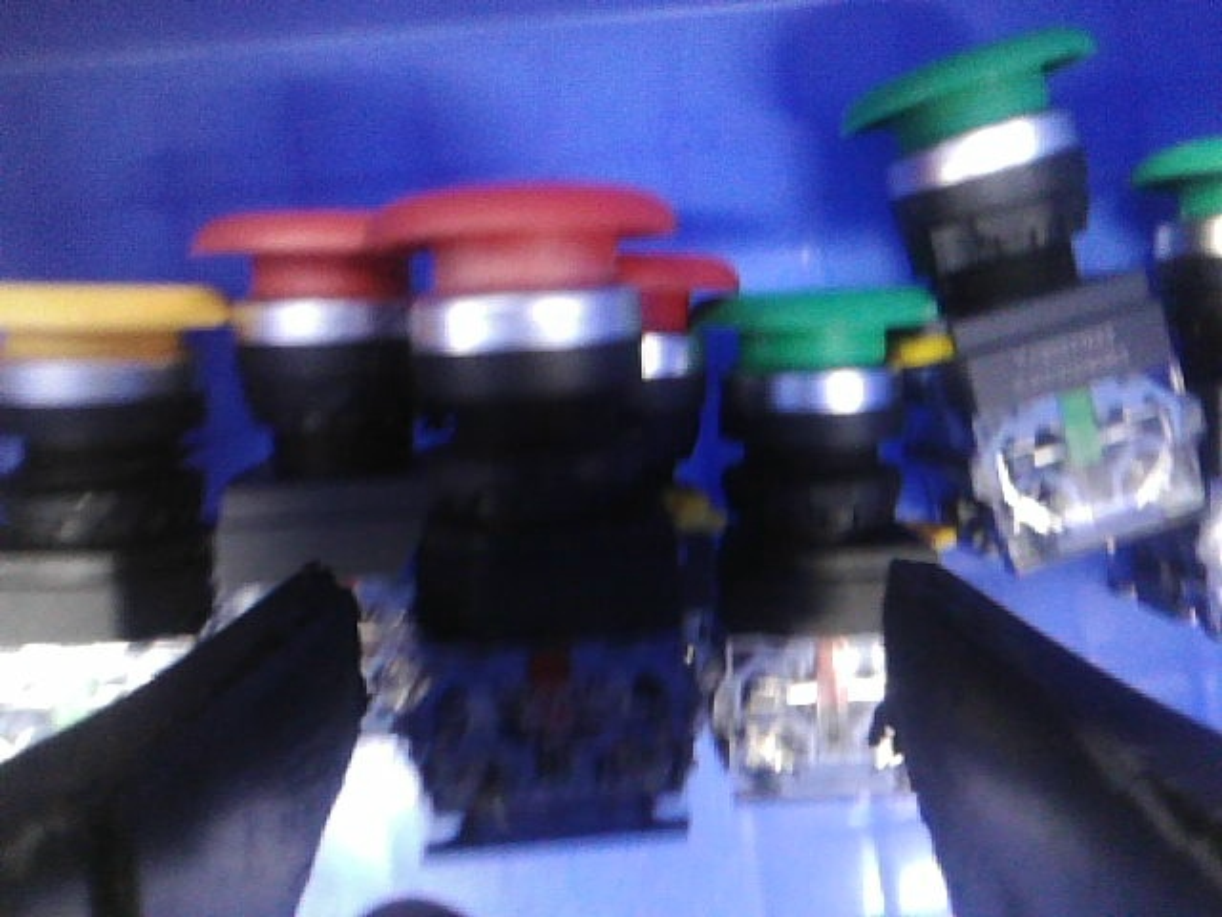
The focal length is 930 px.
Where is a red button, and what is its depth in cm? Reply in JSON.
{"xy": [312, 253], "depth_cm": 12.9}
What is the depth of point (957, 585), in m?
0.101
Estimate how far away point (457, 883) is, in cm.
16.4
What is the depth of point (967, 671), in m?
0.091
